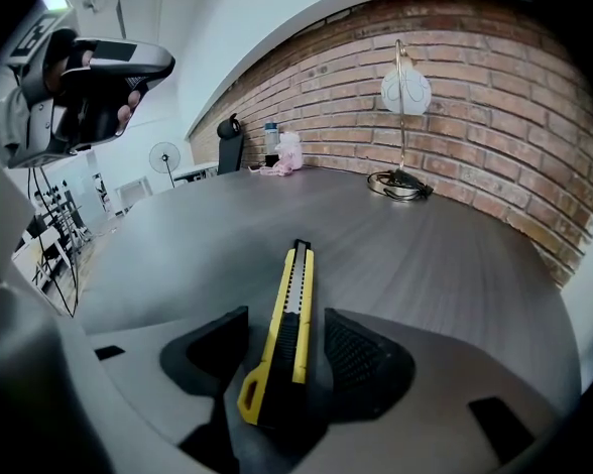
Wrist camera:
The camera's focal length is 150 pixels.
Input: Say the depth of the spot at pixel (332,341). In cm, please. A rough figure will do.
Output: 8cm.
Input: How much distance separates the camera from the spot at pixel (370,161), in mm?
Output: 502mm.
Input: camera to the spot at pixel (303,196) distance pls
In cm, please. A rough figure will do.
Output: 34cm.
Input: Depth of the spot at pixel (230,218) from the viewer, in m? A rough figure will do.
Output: 0.26m.
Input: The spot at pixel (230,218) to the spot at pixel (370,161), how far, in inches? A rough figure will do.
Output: 21in.
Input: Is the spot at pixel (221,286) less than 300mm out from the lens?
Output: Yes.
